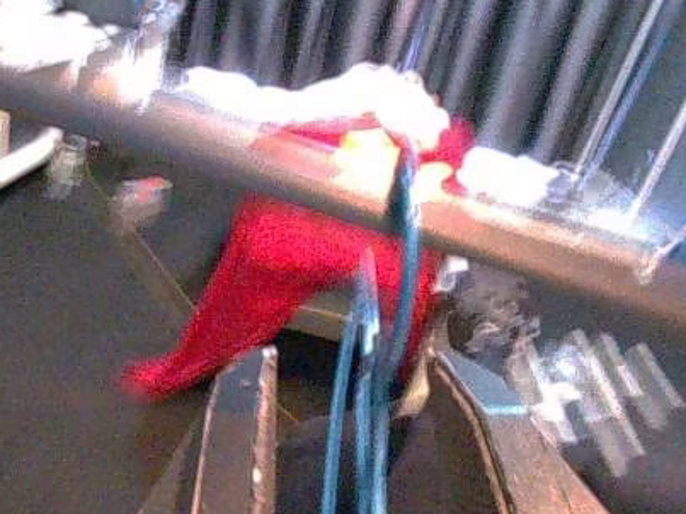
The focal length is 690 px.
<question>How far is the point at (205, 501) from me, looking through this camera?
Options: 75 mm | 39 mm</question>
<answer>75 mm</answer>
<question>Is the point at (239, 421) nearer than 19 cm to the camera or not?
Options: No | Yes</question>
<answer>Yes</answer>
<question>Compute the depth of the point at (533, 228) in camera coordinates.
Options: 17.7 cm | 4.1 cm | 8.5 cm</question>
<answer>17.7 cm</answer>
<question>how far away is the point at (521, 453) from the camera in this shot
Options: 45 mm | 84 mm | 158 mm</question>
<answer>84 mm</answer>
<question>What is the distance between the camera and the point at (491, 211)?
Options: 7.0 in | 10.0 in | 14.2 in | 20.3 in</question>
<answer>7.0 in</answer>
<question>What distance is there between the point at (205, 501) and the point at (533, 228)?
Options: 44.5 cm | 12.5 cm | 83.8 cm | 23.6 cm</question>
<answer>12.5 cm</answer>
